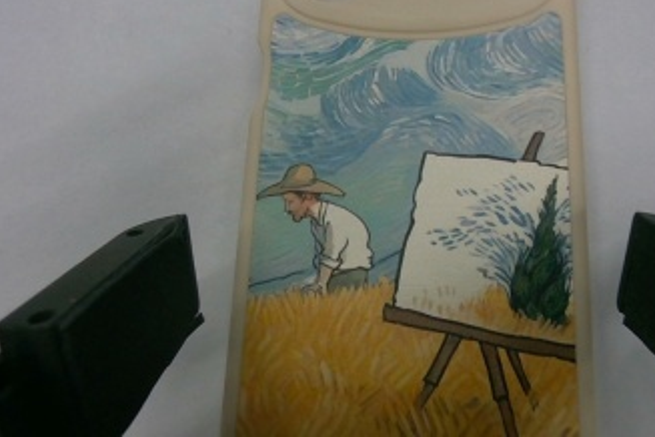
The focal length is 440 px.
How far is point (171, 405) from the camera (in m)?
0.104
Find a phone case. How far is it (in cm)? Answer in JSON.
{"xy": [411, 327], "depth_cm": 10.0}
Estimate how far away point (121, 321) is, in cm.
6.4
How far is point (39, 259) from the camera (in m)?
0.114
